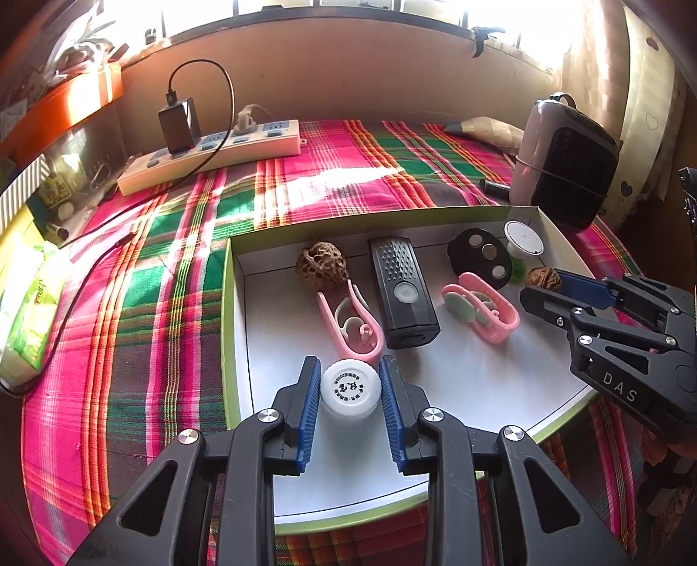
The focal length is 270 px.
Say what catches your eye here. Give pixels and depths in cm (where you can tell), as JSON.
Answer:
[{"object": "white bottle cap", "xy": [350, 389], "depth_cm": 10.9}, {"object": "white power strip", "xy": [254, 150], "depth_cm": 26.4}, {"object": "tissue pack", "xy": [26, 314]}]

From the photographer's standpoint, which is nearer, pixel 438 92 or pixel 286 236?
pixel 286 236

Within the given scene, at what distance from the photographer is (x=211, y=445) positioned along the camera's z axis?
0.217ft

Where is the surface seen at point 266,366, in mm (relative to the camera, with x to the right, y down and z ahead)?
(-42, 37, 132)

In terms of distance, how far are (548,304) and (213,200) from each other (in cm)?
28.8

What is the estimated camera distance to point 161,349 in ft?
0.444

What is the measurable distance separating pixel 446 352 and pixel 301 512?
0.370 feet

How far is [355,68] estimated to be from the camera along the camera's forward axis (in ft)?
1.135

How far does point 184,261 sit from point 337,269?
0.126m

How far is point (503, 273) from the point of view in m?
0.157

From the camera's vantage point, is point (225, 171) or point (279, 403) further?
point (225, 171)

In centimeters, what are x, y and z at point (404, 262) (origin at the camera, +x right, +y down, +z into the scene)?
(3.2, -1.9, 14.8)

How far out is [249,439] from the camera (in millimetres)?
66

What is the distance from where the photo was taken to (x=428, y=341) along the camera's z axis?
136mm

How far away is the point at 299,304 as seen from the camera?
0.156 meters

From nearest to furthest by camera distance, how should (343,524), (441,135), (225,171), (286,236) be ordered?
(343,524)
(286,236)
(225,171)
(441,135)

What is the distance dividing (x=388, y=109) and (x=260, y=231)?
437mm

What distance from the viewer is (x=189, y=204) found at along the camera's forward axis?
0.737 ft
